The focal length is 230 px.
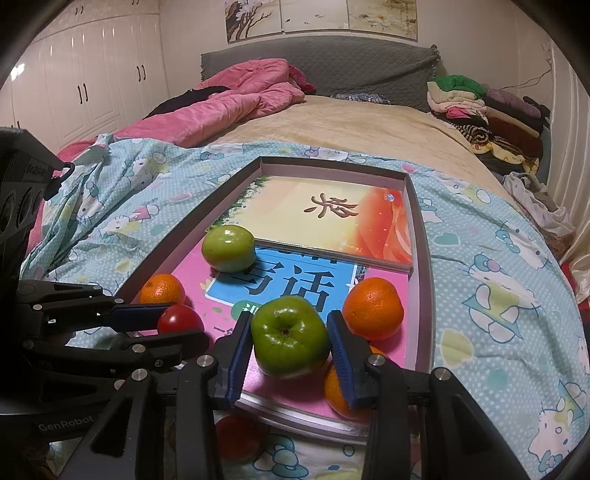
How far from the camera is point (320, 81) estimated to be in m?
1.429

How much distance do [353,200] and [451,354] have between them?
0.193 meters

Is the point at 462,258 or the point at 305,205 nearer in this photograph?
the point at 462,258

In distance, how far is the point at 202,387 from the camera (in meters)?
0.063

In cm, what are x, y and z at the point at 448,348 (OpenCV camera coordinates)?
(11.4, 6.5, 12.7)

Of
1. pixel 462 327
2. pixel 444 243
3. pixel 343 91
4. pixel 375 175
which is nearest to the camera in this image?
pixel 462 327

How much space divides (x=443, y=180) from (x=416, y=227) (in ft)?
0.679

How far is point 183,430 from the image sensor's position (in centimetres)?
4.4

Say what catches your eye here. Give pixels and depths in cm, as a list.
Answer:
- pink book (192, 266): 20.3 cm
- orange (372, 308): 12.3 cm
- green apple (290, 340): 9.4 cm
- pink quilt (236, 111): 66.2 cm
- red fruit (236, 436): 9.2 cm

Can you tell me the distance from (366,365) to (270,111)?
104.0cm

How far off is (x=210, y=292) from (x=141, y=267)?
70 mm

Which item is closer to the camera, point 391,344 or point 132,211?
point 391,344

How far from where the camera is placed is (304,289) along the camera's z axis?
0.584 feet

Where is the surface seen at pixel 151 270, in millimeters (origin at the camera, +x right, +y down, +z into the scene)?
(-130, 10, 179)

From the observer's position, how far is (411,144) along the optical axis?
498 millimetres

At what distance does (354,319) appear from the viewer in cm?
12.8

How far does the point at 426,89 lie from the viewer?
3.852ft

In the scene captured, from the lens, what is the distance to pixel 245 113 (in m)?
0.729
